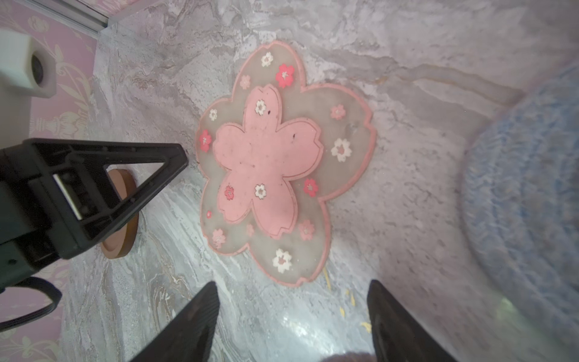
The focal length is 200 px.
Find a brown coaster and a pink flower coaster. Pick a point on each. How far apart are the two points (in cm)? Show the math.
Brown coaster: pixel (115, 246), depth ≈ 25.6 cm
Pink flower coaster: pixel (286, 138), depth ≈ 13.7 cm
Gap in the image plane ≈ 24.4 cm
Depth gap = 25.6 − 13.7 = 11.9 cm
Straight-line distance = √(gap in the image plane² + depth gap²) = √(24.4² + 11.9²) = 27.1 cm
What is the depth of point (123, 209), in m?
0.14
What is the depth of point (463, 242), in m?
0.09
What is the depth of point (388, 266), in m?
0.10
